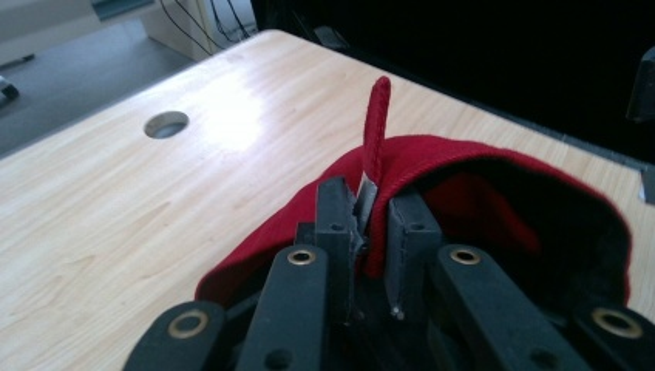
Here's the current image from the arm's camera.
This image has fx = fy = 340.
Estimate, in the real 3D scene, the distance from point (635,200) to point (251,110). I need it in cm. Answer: 39.5 cm
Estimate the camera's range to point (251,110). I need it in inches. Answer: 15.7 in
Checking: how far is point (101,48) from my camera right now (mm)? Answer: 1648 mm
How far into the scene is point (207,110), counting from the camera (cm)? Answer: 40.0 cm
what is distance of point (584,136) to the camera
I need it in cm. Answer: 105.5 cm
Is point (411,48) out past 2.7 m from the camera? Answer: no
